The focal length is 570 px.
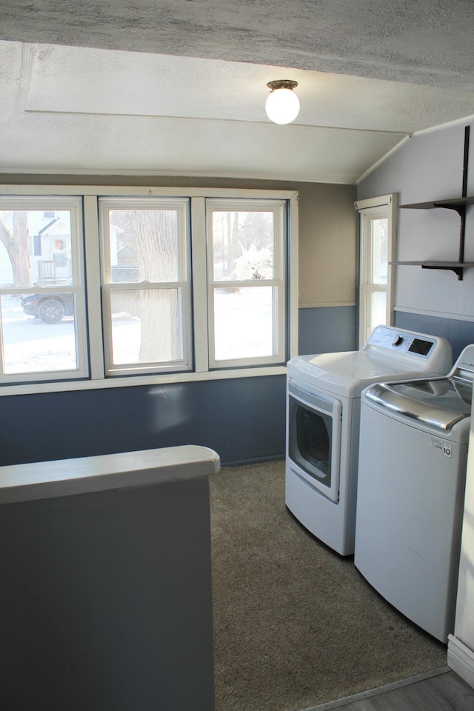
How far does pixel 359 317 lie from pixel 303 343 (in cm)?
48

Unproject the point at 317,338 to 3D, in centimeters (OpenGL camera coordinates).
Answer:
(61, 13, -437)

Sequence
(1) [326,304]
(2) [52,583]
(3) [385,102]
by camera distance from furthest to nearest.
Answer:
(1) [326,304]
(3) [385,102]
(2) [52,583]

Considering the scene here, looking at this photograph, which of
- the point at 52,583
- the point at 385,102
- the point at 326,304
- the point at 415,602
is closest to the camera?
the point at 52,583

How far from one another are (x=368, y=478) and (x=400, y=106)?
1963mm

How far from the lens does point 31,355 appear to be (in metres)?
3.82

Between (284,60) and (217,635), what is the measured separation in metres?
2.21

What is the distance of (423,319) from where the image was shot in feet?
11.7

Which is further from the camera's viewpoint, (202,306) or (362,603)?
(202,306)

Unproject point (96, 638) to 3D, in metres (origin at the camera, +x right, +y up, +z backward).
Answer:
(-0.33, -0.67, -1.37)

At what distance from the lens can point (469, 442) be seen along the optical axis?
6.97 feet

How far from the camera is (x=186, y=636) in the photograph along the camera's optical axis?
143 cm

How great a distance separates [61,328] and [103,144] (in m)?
1.21

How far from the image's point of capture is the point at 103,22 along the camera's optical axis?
1.37 meters

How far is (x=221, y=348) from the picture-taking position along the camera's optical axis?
422cm

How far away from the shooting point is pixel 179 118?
127 inches

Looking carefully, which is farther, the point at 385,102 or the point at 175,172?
the point at 175,172

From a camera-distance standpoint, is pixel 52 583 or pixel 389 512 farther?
pixel 389 512

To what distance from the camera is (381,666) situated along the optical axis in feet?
7.34

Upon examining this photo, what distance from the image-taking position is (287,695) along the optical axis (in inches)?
83.0

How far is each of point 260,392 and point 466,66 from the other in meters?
2.81

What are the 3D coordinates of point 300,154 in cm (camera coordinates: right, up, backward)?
(42, 134, -382)

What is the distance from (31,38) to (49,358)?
8.56ft
